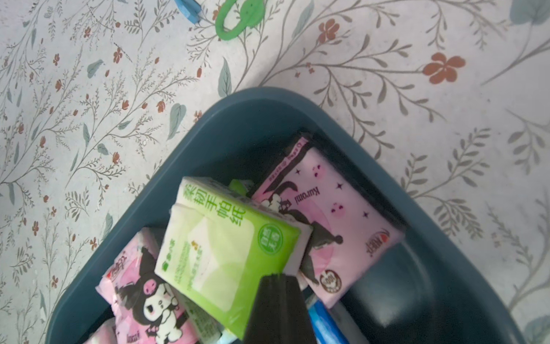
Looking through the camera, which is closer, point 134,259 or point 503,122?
point 503,122

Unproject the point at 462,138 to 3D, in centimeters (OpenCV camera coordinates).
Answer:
(10.1, -1.7, 13.0)

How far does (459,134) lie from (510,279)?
2.72 inches

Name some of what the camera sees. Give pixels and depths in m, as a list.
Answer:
- green pack [222,240]: 0.121 m

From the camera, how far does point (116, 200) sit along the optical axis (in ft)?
0.854

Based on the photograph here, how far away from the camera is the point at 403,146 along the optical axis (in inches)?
5.63

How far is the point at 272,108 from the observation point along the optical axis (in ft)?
0.396

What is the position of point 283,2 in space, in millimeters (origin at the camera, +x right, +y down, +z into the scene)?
(7, -124, 183)

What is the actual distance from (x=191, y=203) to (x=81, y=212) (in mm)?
238

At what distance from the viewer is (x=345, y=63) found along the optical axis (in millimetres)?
160

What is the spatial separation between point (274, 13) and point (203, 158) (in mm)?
125

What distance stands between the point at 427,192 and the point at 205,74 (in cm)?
19.0

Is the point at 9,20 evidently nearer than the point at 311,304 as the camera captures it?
No

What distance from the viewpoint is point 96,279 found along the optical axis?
0.168 metres

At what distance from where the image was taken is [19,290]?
1.105 feet

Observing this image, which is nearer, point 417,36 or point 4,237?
point 417,36

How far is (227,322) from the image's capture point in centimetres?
11.8

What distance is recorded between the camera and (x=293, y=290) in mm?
87
